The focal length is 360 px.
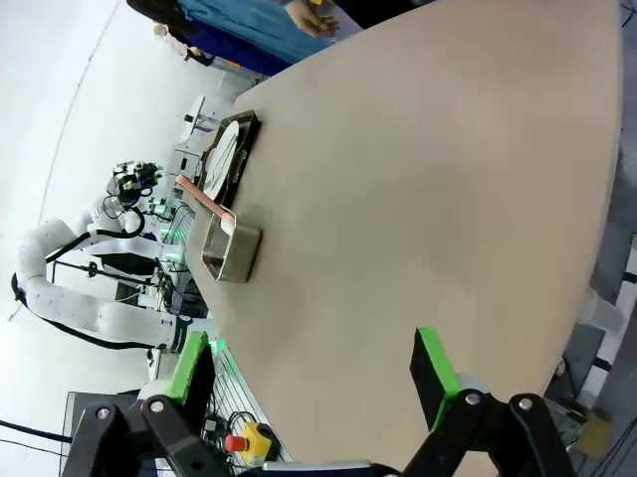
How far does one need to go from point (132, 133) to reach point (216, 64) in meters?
1.566

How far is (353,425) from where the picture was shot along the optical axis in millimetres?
324

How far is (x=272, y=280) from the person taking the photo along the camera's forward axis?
1.816ft

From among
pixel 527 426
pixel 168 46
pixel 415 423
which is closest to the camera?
pixel 527 426

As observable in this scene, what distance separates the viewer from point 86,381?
3.376 metres

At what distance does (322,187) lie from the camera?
0.490m

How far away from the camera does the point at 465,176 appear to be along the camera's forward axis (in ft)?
0.948

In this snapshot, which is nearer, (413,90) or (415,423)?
(415,423)

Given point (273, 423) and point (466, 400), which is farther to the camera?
point (273, 423)

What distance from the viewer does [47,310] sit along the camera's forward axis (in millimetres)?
816

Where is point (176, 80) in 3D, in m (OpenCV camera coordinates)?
(-2.068, -2.381, 4.565)

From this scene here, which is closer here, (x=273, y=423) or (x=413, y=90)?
(x=413, y=90)

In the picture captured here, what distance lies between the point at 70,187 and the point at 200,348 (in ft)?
17.117

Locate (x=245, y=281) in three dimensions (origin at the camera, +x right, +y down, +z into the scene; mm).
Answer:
(-133, 65, 635)

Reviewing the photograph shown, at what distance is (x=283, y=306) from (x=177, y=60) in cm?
525.9

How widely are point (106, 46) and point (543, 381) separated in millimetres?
5624

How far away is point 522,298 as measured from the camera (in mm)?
221

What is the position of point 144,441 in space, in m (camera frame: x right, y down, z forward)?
(-0.051, 0.057, 0.086)

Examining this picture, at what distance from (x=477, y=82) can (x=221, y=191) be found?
0.734 metres

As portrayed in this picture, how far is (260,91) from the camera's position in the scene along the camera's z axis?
0.918 metres

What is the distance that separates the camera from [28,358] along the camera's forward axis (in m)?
3.106

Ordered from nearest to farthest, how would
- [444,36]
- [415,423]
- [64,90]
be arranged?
[415,423]
[444,36]
[64,90]

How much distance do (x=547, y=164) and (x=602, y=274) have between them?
83.3 centimetres
